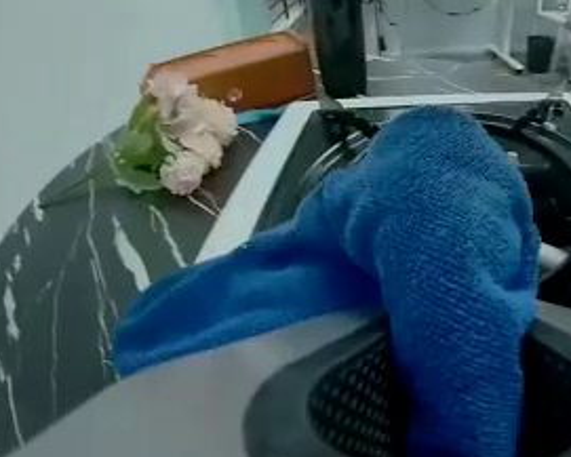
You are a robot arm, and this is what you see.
**Question:** For this image, determine the depth of the spot at 378,72. Use mm. No need to be exact. Just the number.
**Answer:** 493

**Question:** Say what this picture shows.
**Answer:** It shows a close view of a blue cloth near a dark table with pale pink flowers and an orange-brown box on it.

**Question:** Is the spot at 506,9 out past 1000 millimeters from the camera? (yes/no)
**Answer:** Yes

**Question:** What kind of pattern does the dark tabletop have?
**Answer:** Marbled

**Question:** If I'm looking through this camera, how far away is the cloth at pixel 447,268? Use mm. No need to be exact. Just the number.
**Answer:** 67

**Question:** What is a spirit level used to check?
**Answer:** Whether a surface is level or plumb

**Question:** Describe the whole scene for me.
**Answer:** A blue cloth is draped in the foreground, partly over a black piece of equipment with a pale edge. Beside it is a dark tabletop with white veins, holding pale pink flowers with green leaves and an orange-brown box. A tall black object stands behind them, and a dark bin is visible in the background.

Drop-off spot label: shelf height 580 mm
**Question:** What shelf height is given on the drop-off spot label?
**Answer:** The label gives a shelf height of 580 mm.

